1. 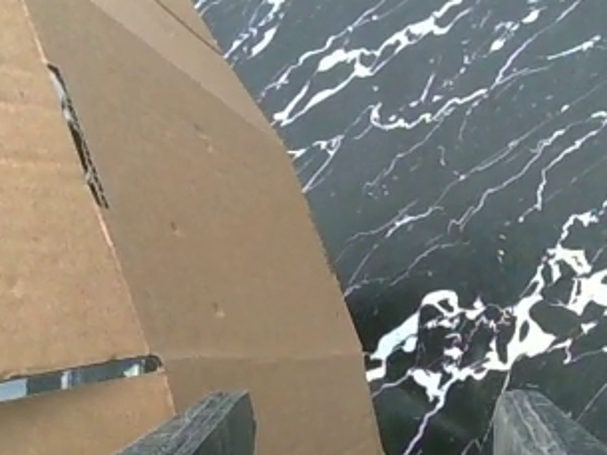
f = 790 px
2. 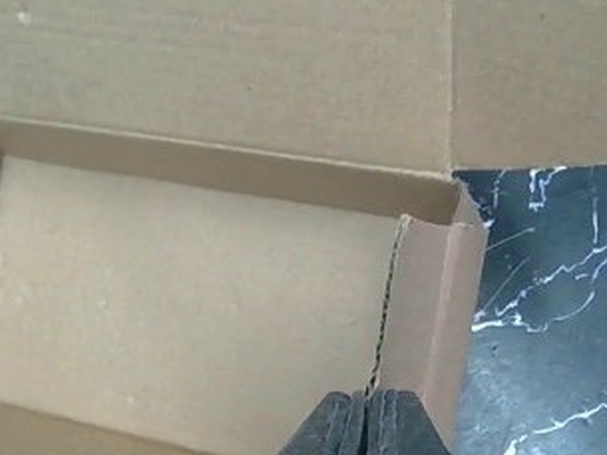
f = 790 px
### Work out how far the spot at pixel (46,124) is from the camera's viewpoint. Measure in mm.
231 millimeters

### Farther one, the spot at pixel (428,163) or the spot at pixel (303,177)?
the spot at pixel (303,177)

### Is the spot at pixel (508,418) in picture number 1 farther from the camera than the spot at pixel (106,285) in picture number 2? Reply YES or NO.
NO

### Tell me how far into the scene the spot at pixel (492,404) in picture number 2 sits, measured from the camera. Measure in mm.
270 millimeters

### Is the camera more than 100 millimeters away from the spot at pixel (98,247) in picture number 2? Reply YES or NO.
YES

